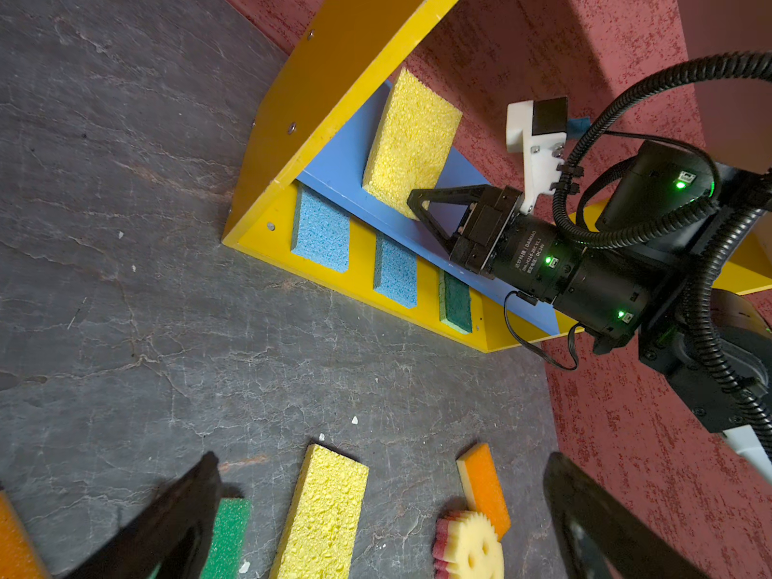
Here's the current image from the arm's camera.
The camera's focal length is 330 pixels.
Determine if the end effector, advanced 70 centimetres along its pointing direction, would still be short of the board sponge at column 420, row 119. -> no
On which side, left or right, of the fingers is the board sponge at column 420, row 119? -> right
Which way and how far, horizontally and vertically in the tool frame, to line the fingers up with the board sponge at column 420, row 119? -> right: 4.1 centimetres, up: 8.2 centimetres
